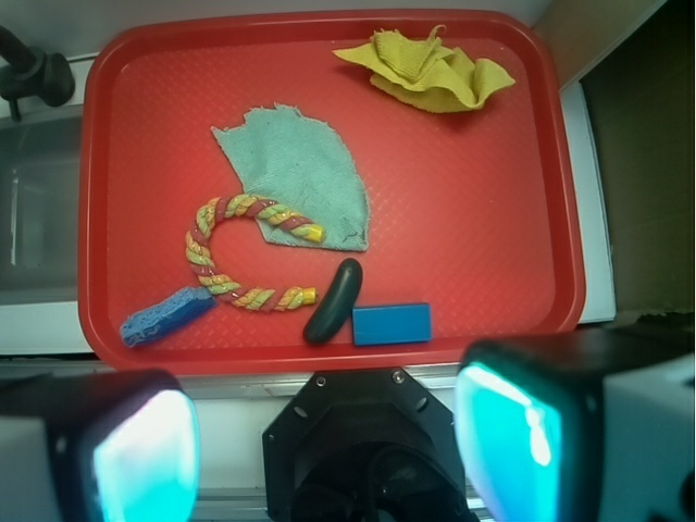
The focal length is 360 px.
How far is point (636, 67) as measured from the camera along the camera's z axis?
0.260 meters

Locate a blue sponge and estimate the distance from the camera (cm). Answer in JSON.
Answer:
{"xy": [165, 317], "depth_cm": 27.7}

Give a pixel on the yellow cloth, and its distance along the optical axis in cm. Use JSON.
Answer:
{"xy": [429, 70], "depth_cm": 28.2}

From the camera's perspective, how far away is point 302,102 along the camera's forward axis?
1.021ft

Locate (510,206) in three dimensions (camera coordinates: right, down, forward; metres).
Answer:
(0.158, -0.053, 0.310)

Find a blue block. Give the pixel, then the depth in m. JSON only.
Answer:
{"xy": [390, 322], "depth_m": 0.284}

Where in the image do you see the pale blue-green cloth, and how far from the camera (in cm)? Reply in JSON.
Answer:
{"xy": [299, 175], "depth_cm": 30.2}

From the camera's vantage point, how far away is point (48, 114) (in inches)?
12.22

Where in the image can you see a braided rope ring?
[200, 251]

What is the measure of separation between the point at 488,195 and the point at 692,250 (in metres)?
0.156

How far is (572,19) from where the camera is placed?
26.6 centimetres

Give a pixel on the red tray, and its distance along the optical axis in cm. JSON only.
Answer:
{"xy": [326, 27], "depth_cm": 31.1}

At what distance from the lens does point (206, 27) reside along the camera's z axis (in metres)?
0.306

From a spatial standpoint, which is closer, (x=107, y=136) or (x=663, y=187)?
(x=663, y=187)

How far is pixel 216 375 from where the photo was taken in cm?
28.9

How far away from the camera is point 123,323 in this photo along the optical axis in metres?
0.280

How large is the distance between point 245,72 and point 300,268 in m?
0.183

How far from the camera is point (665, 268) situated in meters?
0.261

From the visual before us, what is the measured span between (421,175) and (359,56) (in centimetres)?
11.3

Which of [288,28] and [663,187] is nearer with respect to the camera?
[663,187]

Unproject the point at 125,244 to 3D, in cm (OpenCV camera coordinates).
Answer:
(-17.3, -1.9, 29.6)

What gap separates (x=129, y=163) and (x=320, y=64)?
0.189 m
